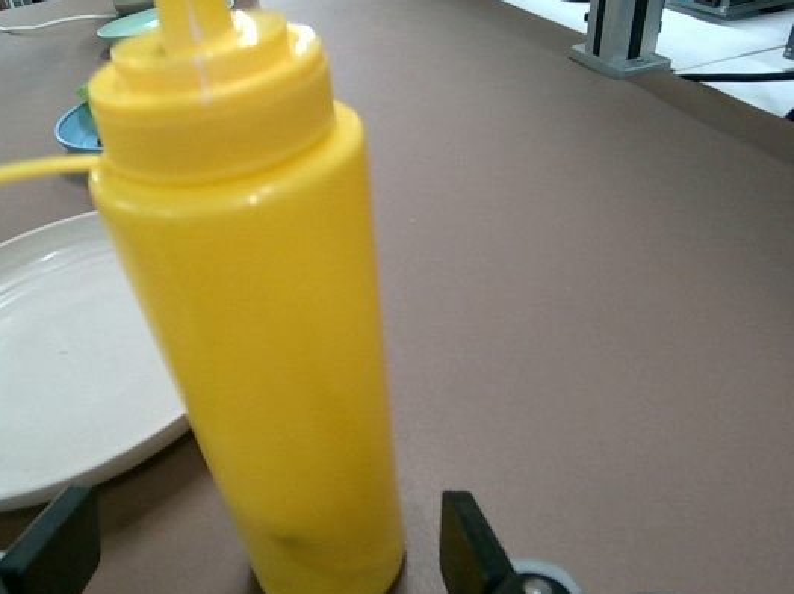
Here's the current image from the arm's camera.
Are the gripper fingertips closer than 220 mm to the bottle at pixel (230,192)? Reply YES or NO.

YES

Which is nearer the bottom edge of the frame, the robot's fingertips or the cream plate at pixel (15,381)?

the robot's fingertips

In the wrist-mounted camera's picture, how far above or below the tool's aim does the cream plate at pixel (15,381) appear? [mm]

up 6 mm

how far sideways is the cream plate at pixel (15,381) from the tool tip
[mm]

left 124 mm

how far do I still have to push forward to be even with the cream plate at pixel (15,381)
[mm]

103 mm

